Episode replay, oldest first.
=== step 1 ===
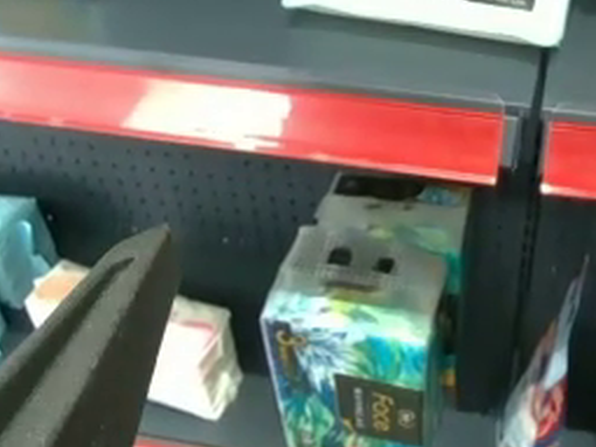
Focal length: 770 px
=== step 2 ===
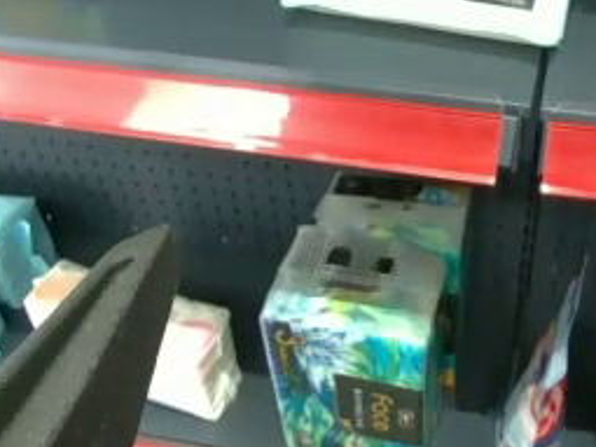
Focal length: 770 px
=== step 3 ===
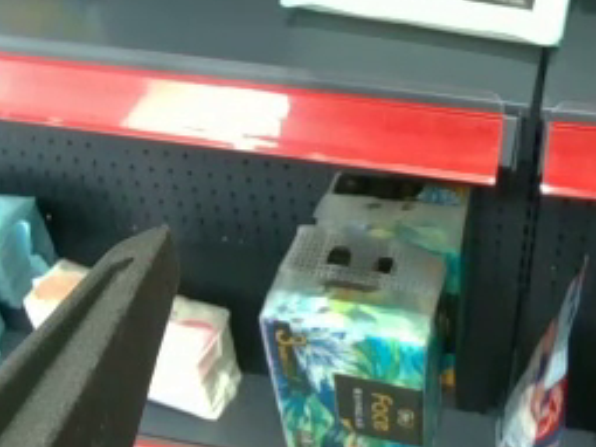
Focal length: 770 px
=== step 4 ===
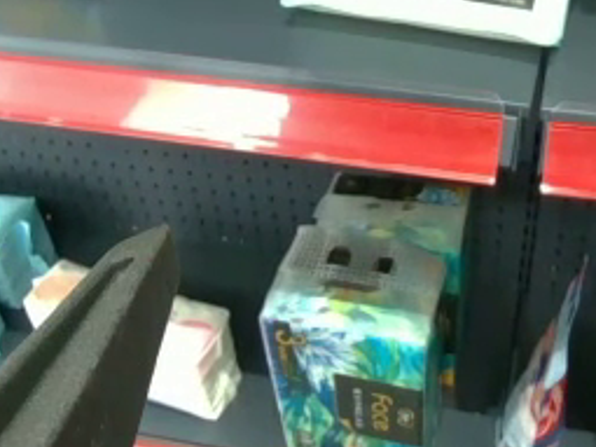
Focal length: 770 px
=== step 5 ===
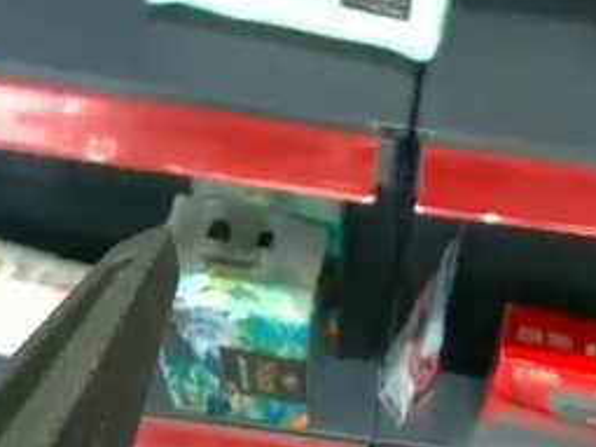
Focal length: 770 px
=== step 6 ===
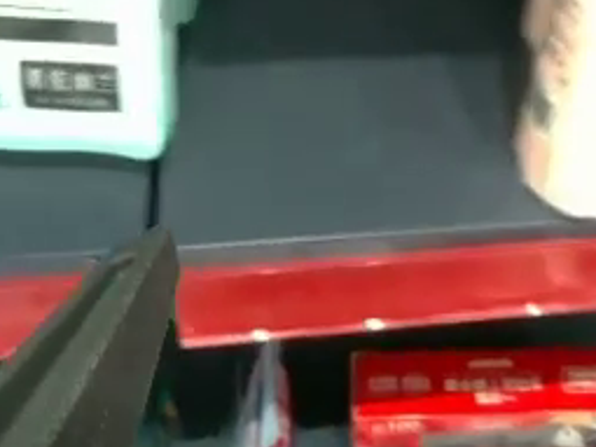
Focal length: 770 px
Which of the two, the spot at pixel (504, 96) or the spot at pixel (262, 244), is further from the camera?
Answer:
The spot at pixel (504, 96).
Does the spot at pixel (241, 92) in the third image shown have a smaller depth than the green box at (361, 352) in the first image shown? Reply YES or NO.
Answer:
YES.
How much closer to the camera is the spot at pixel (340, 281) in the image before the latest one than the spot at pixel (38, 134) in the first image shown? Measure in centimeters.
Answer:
15.2 centimetres.
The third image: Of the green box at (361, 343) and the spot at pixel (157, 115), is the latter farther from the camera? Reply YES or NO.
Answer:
NO.
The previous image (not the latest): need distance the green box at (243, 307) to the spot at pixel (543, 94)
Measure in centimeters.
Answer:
28.2 centimetres.
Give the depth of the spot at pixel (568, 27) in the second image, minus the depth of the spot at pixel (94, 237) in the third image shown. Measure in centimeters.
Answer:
-48.7 centimetres.
